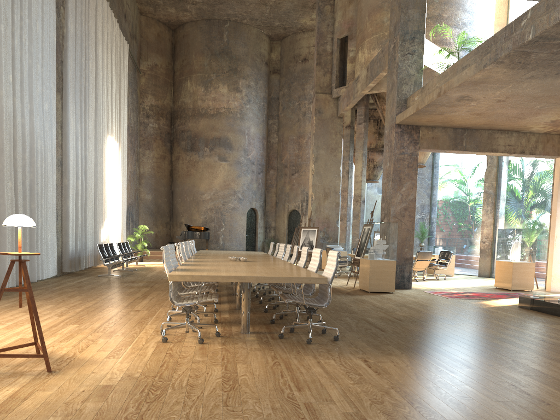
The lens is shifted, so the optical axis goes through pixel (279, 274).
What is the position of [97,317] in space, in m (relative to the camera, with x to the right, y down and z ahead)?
(-2.47, 0.57, 6.49)

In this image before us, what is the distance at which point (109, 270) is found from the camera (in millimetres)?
12355

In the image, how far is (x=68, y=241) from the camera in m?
12.3

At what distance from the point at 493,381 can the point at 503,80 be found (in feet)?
19.5

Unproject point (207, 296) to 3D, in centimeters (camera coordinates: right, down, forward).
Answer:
(-81, 24, 540)

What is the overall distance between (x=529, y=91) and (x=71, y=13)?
10892 millimetres

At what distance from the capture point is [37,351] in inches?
174

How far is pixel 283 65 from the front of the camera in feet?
83.4

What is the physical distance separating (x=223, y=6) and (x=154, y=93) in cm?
523

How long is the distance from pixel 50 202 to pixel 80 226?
227cm

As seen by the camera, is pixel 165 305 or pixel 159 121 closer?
pixel 165 305

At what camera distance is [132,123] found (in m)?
21.6

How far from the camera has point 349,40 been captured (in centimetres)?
1705

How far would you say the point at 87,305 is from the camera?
7.46m

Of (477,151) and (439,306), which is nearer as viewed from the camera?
(439,306)

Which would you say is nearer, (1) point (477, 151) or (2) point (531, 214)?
(1) point (477, 151)

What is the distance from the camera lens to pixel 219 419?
3.04m

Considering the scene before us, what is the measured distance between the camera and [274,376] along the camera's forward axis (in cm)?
401

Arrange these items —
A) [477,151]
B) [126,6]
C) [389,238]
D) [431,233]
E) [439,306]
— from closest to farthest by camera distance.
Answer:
[439,306], [477,151], [126,6], [431,233], [389,238]

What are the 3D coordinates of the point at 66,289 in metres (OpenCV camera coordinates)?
(-4.20, 0.29, 9.44)

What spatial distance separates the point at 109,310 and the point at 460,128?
895 centimetres

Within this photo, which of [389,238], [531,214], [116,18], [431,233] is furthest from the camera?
[389,238]

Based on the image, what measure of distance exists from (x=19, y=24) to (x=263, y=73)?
1726 centimetres
